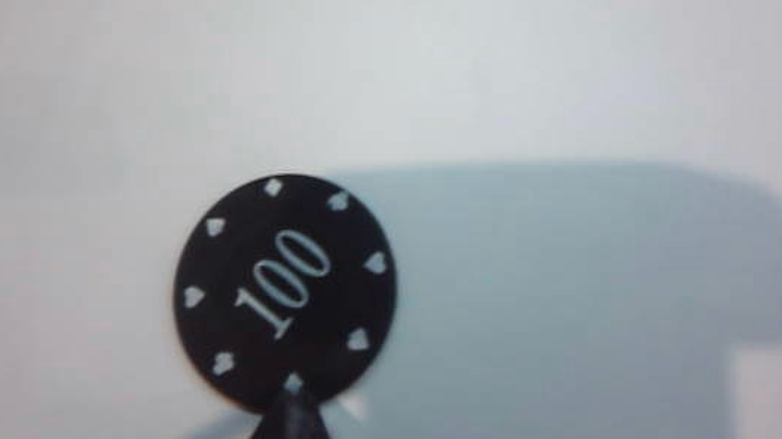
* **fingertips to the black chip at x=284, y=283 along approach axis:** 20 millimeters
